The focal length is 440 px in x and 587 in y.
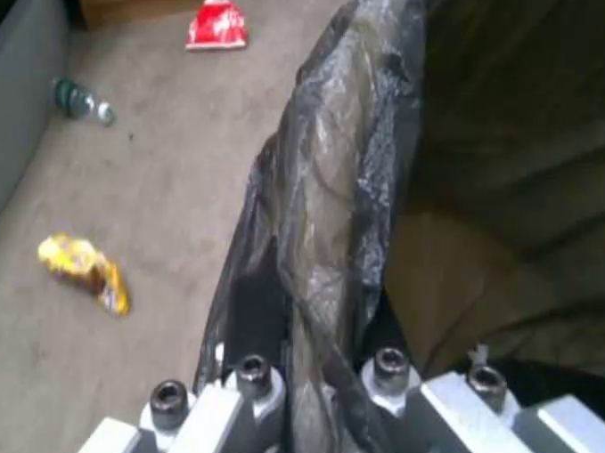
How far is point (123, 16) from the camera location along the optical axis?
1291 mm

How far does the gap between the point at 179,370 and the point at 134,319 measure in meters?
0.113

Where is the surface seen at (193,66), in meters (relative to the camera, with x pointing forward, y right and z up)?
(1.094, -0.274, 0.300)

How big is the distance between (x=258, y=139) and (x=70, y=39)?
704 millimetres

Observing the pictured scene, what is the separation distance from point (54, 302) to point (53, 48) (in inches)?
23.09

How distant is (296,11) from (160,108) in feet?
1.494

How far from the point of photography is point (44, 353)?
2.033ft

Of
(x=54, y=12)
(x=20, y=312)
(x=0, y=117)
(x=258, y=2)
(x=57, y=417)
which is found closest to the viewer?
(x=57, y=417)

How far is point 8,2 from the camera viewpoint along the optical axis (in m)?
0.894

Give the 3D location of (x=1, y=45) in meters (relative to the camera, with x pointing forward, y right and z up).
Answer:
(0.850, -0.614, 0.278)

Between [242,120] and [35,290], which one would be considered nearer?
[35,290]

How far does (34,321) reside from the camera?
2.149 feet

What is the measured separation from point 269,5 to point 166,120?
469 mm

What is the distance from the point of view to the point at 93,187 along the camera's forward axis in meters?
0.845

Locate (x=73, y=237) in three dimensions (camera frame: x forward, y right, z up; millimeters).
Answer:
(766, -418, -15)

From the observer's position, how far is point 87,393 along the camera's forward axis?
0.579m

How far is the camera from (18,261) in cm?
73.4

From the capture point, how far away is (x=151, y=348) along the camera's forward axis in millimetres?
618

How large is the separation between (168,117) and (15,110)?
0.314m

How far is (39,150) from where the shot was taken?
3.046 ft

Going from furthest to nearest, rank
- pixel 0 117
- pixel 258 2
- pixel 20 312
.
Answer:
pixel 258 2
pixel 0 117
pixel 20 312

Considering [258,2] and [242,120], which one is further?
[258,2]
